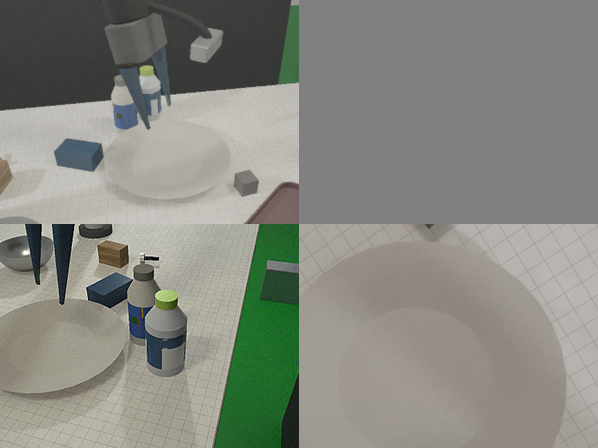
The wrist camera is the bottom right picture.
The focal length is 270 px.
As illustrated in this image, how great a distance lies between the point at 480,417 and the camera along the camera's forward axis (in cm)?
23.9

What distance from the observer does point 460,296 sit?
0.713 feet

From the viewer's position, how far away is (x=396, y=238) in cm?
21.6

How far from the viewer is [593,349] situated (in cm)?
24.4

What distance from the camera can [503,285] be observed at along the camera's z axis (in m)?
0.21

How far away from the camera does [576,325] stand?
0.24 metres

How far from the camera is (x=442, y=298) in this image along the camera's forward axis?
0.22 m

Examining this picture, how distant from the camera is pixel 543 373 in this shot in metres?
0.23
